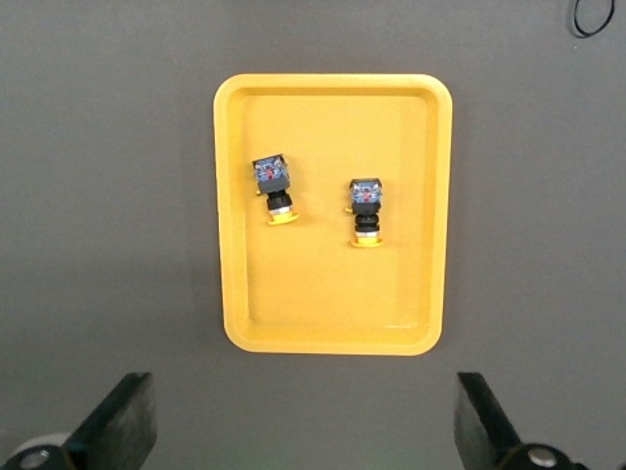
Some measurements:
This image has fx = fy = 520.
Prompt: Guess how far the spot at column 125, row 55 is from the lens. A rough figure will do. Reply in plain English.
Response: Estimated at 0.59m.

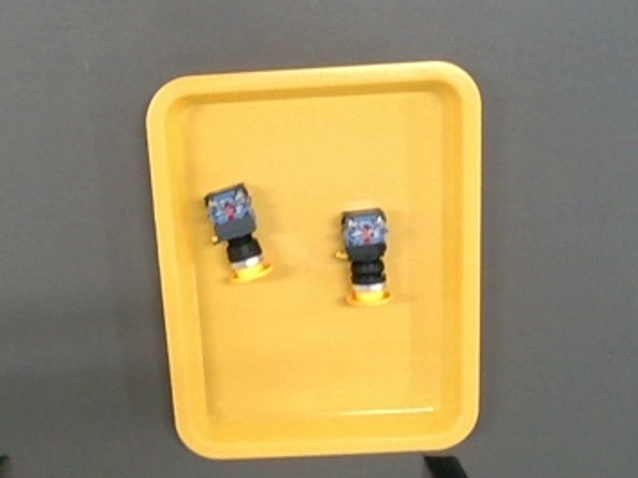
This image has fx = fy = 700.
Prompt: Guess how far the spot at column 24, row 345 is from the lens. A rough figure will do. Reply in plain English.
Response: Estimated at 0.61m.

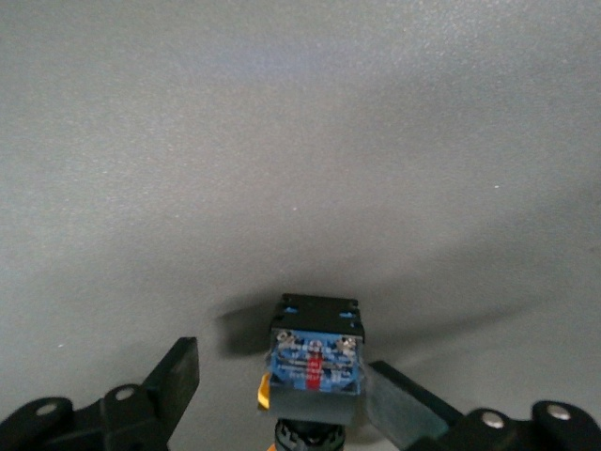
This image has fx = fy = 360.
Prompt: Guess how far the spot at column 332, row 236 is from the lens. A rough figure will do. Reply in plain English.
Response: Estimated at 0.15m.

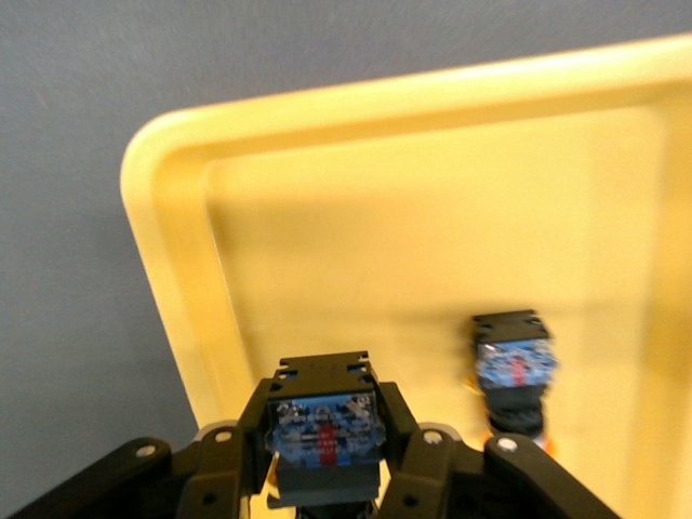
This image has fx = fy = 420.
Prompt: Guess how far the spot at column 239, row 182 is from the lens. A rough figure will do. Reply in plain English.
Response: Estimated at 0.21m.

